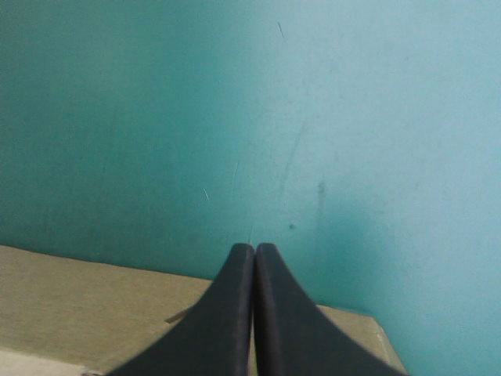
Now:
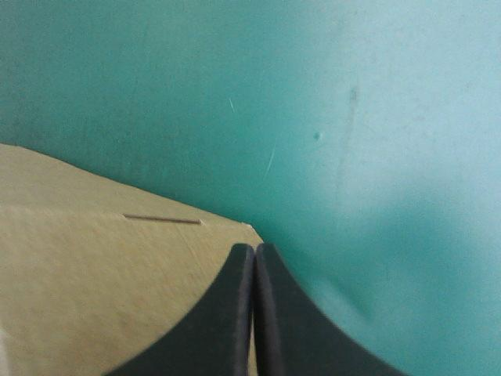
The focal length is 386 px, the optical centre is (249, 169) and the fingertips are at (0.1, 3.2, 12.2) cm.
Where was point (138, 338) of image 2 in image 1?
out of view
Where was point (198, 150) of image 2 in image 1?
[175, 238]
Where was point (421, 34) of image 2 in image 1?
[375, 139]
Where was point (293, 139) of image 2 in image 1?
[270, 228]
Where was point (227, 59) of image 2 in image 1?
[196, 153]
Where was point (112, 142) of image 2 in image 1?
[78, 231]
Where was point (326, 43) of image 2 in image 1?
[293, 142]
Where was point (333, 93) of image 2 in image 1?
[303, 187]
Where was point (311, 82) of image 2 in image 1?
[282, 177]
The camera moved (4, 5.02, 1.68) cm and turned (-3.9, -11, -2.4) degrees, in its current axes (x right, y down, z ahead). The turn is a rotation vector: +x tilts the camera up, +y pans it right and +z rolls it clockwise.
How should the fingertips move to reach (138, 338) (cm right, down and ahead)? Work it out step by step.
Match in image 1: out of view, so can't triangulate
Depth by eye ≈ 13.5 cm
Right of the camera = (x − centre x) × depth ÷ focal length = (138 − 249) × 13.5 ÷ 386 = -3.9 cm
Down from the camera = (y − centre y) × depth ÷ focal length = (338 − 169) × 13.5 ÷ 386 = 5.9 cm
Offset = (right, down, depth) − fingertips = (-3.9, 5.9, 13.5) − (0.1, 3.2, 12.2) = (-4.0, 2.7, 1.3) cm
Between the fingers? no
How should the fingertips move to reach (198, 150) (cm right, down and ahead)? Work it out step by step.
Match in image 1: (175, 238)
Lens distortion: small
Without the rotation = (175, 238) rotated by (3.9, 11, 2.4) degrees = (248, 209)
Disparity in y = 209 − 150 = 59 px
Pixels from centre = 209 − 169 = 40 px
Depth = (focal length × move down − pixels from centre × move ahead) ÷ disparity = (386 × 5.02 − 40 × 1.68) ÷ 59 = (1937.72 − 67.2) ÷ 59 = 1870.52 ÷ 59 = 31.7 cm
Right of the camera = (x − centre x) × depth ÷ focal length = (198 − 249) × 31.7 ÷ 386 = -4.2 cm
Down from the camera = (y − centre y) × depth ÷ focal length = (150 − 169) × 31.7 ÷ 386 = -1.6 cm
Offset = (right, down, depth) − fingertips = (-4.2, -1.6, 31.7) − (0.1, 3.2, 12.2) = (-4.3, -4.8, 19.5) cm
Between the fingers? no
